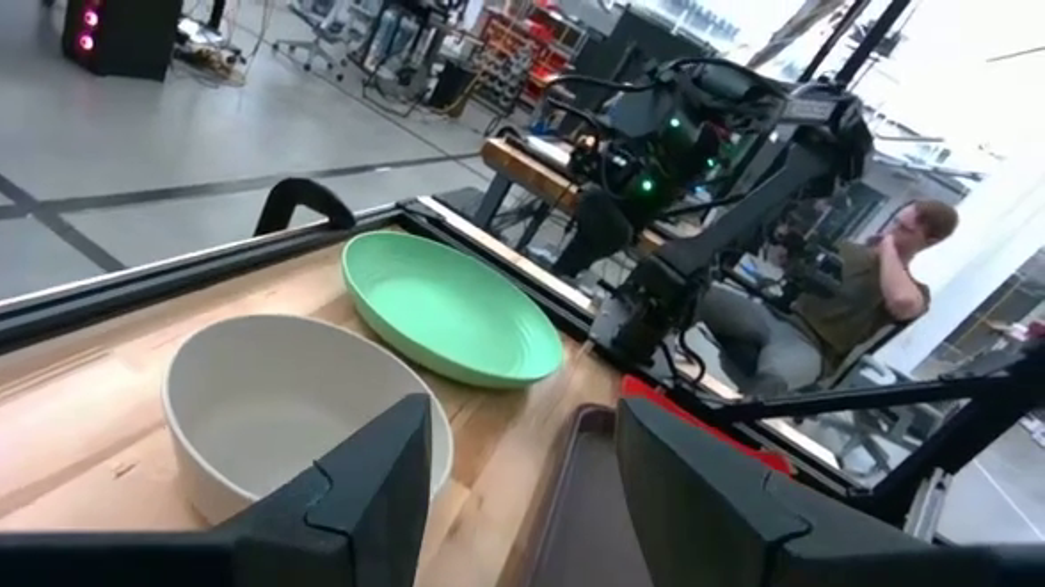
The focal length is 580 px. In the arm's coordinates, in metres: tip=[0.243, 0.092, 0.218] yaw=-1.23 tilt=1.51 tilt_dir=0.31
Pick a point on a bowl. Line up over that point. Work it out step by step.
Bowl: pixel (290, 410)
Spot straight below the gripper: below the picture
Gap right in the picture: about -0.064 m
Gap up in the picture: about 0.250 m
Picture right, in the arm's axes = (cos(yaw), sin(yaw)) = (cos(-1.23), sin(-1.23)) = (0.334, -0.942)
Picture up, in the arm's axes = (-sin(yaw), cos(yaw)) = (0.942, 0.334)
Move = gap right * picture right + gap up * picture up = -0.064 * (0.334, -0.942) + 0.250 * (0.942, 0.334) = (0.214, 0.144) m
Goal = tip + move = (0.243, 0.092) + (0.214, 0.144) = (0.457, 0.236) m
Distance to move = sqrt(0.214^2 + 0.144^2) = 0.258 m
Lined up already (within 0.02 m)? 0.258 >= 0.02, so no
